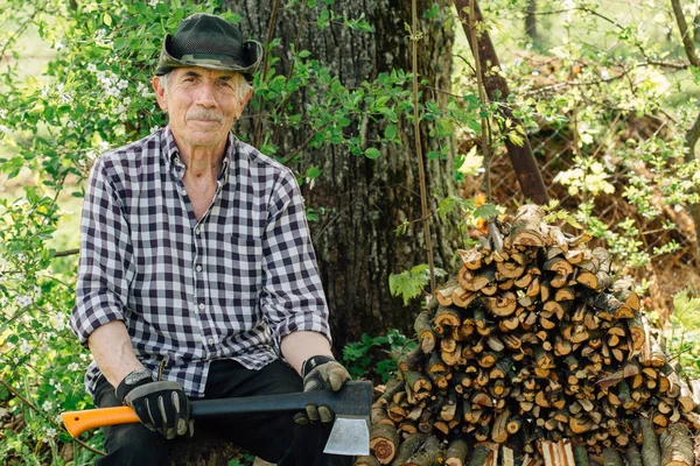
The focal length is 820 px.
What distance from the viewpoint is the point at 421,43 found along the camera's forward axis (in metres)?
3.96

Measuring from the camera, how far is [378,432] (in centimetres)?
299

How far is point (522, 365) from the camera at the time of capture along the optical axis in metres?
3.00

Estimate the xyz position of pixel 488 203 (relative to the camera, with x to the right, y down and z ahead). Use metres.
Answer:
(0.55, -0.12, 3.25)

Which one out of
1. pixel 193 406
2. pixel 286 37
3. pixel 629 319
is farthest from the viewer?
pixel 286 37

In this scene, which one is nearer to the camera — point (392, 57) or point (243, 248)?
point (243, 248)

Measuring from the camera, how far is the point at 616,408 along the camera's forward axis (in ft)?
9.71

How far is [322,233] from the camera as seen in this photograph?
388cm

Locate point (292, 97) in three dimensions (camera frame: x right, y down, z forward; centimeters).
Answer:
(-26, -62, 375)

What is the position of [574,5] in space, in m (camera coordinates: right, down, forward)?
(1.20, -1.21, 4.38)

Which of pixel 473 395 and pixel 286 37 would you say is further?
pixel 286 37

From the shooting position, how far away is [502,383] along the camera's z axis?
296 centimetres

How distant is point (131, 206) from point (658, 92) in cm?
300

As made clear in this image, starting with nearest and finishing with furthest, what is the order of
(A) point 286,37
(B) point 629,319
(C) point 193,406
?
(C) point 193,406 → (B) point 629,319 → (A) point 286,37

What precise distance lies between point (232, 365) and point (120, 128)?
152 centimetres

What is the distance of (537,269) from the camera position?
289 centimetres

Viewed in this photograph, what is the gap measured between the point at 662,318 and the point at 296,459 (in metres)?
3.42

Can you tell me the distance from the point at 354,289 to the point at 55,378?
1396 millimetres

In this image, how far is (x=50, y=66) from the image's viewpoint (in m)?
3.67

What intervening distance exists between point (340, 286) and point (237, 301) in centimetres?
116

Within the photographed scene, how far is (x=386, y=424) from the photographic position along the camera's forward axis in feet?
10.0

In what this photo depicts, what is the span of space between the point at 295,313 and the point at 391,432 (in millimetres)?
604

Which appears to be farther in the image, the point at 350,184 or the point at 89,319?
the point at 350,184
